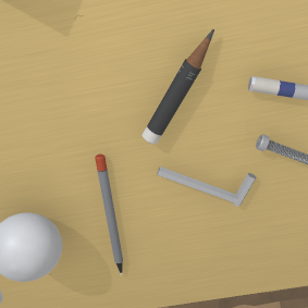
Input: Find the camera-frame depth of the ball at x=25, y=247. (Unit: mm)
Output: Depth: 319 millimeters.
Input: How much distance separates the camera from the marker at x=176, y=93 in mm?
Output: Depth: 295 millimeters.
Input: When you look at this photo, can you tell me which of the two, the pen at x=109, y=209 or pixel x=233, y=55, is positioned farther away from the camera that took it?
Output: The pen at x=109, y=209 is the farther one.
